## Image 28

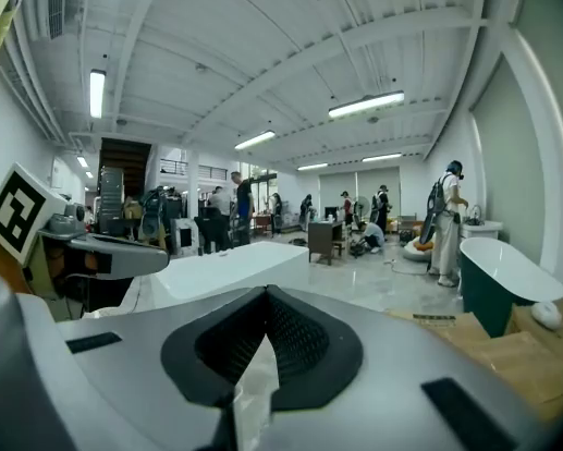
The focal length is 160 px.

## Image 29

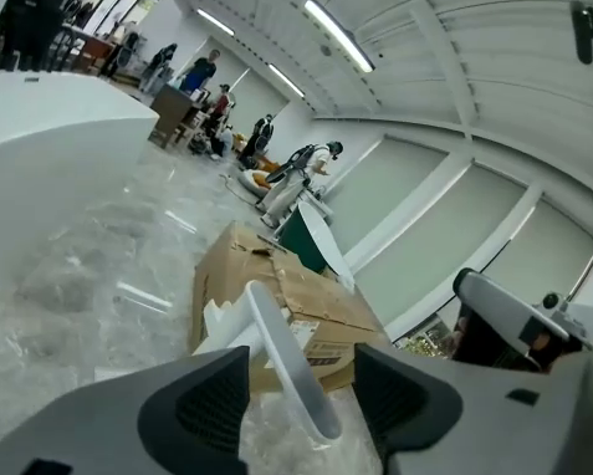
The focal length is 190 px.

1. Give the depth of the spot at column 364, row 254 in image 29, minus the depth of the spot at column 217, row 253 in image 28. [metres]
0.38
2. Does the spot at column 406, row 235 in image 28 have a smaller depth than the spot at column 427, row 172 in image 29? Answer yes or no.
No
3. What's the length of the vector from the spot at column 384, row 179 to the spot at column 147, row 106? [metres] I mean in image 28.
6.35
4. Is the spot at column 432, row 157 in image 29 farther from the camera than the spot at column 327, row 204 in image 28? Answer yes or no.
No
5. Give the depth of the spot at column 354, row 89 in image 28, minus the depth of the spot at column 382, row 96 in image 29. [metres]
-0.71
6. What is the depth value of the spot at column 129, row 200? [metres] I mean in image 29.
1.12
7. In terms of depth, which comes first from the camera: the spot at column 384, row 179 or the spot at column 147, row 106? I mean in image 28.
spot at column 147, row 106
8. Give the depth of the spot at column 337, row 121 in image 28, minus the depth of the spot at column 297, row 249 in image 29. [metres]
1.16
